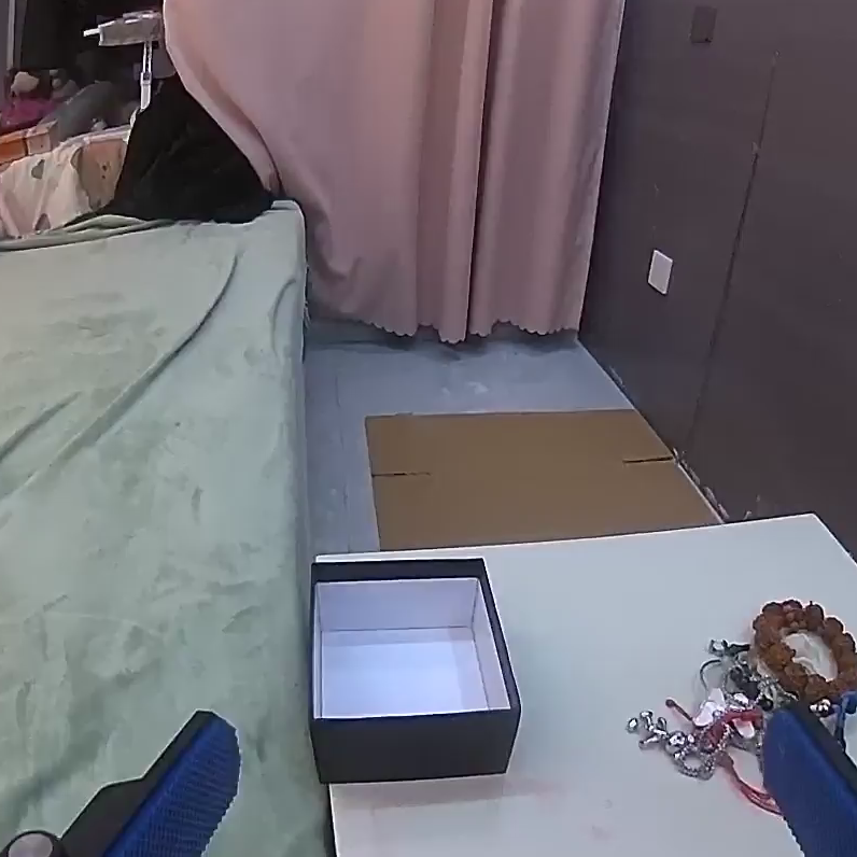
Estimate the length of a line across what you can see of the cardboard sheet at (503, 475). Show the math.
True span ≈ 68.7 cm
Edges: (371, 483), (678, 465)
Apparent span = sqrt((678 - 371)^2 + (483 - 465)^2) = 308 px
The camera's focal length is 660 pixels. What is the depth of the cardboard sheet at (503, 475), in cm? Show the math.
Depth = focal length * true span / apparent span = 660 * 68.7 / 308 = 147.2 cm
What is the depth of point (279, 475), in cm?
57.3
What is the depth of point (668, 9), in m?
1.22
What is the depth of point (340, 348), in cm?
182.6
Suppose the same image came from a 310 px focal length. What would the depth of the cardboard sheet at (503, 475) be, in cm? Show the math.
Depth = focal length * true span / apparent span = 310 * 68.7 / 308 = 69.1 cm
